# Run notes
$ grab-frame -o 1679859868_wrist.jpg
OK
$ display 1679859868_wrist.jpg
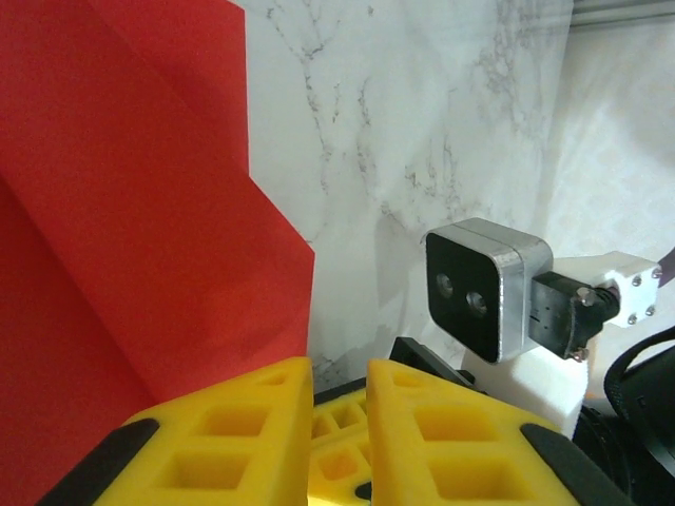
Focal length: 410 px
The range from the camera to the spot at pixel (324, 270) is 162 millimeters.
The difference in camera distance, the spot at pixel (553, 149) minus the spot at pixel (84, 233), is 565 millimeters.
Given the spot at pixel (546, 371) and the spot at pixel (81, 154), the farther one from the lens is the spot at pixel (546, 371).
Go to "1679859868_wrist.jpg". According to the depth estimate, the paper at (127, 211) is 86 millimeters from the camera.
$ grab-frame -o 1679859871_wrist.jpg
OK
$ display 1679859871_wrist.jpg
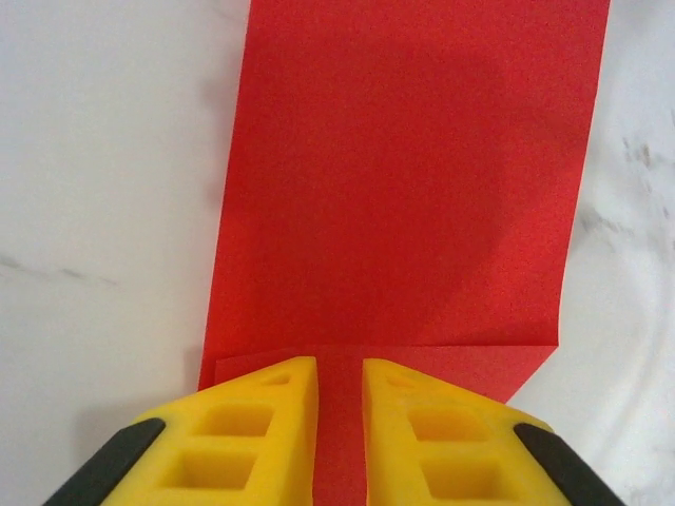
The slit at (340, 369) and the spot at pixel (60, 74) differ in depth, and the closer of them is the spot at pixel (60, 74).
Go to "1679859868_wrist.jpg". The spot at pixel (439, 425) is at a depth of 70 millimeters.
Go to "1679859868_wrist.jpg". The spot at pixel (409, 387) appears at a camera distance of 77 millimeters.
